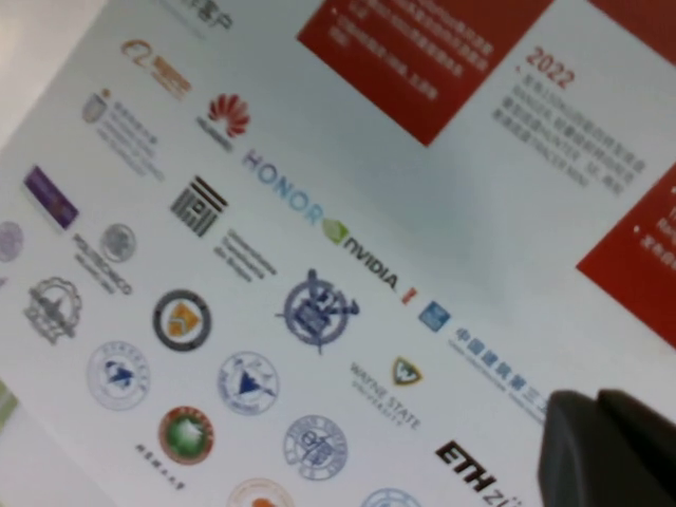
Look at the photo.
camera range to the logo rows at pixel (x=316, y=311):
0.170 m
spatial distance the logo rows at pixel (x=316, y=311) to the surface at (x=211, y=279):
0.032 m
3D distance between the surface at (x=34, y=286) and the surface at (x=298, y=238):
0.085 m
depth of the surface at (x=298, y=238):
0.173 m
the surface at (x=401, y=440) ↔ the surface at (x=613, y=166) distance:
0.084 m
the surface at (x=211, y=279) depth estimate:
0.179 m
